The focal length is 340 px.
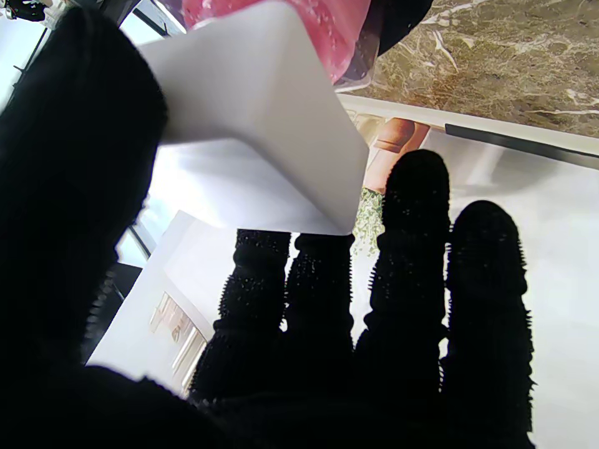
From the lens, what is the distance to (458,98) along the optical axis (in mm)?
488

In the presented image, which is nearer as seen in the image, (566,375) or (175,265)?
(566,375)

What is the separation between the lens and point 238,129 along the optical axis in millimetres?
72

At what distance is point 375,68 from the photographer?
0.531m

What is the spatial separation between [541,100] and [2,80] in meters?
3.913

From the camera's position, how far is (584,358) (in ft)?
1.400

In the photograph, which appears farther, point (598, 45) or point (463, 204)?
point (463, 204)

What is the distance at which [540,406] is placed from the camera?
1.422ft

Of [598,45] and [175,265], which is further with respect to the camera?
[175,265]

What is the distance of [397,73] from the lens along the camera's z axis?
513 millimetres

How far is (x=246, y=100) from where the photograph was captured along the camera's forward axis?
0.240 feet

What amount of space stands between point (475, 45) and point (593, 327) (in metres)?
0.376

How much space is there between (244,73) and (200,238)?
3.285 feet

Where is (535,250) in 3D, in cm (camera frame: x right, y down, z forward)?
(34.2, 3.8, 50.0)

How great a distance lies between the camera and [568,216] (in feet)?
1.604

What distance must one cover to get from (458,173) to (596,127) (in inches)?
8.49

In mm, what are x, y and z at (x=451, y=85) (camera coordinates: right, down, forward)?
(204, -188, 467)
